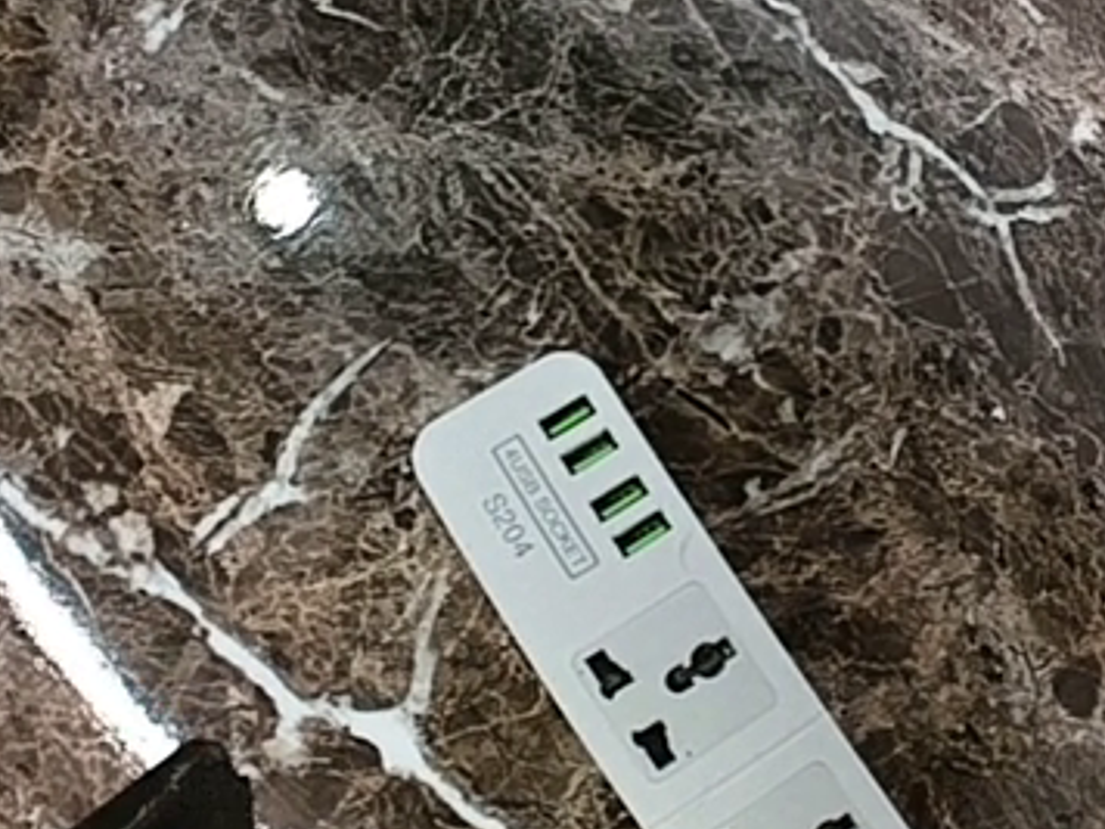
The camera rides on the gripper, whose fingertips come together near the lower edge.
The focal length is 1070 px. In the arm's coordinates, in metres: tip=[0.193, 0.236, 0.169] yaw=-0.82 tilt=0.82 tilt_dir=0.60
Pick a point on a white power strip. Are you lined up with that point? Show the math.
White power strip: pixel (684, 697)
Going straight down, the gripper lands at: (611, 738)
Gap right in the image ≈ 0.016 m
Gap up in the image ≈ 0.010 m
Image right, in the arm's axes = (cos(yaw), sin(yaw)) = (cos(-0.82), sin(-0.82)) = (0.682, -0.731)
Image up, in the arm's axes = (-sin(yaw), cos(yaw)) = (0.731, 0.682)
Move = gap right × image right + gap up × image up = 0.016 × (0.682, -0.731) + 0.010 × (0.731, 0.682) = (0.018, -0.005) m
New position = tip + move = (0.193, 0.236) + (0.018, -0.005) = (0.211, 0.231) m
Length of the move = √(0.018² + (-0.005)²) = 0.019 m
Lined up (within 0.02 m)? 0.019 < 0.02, so yes
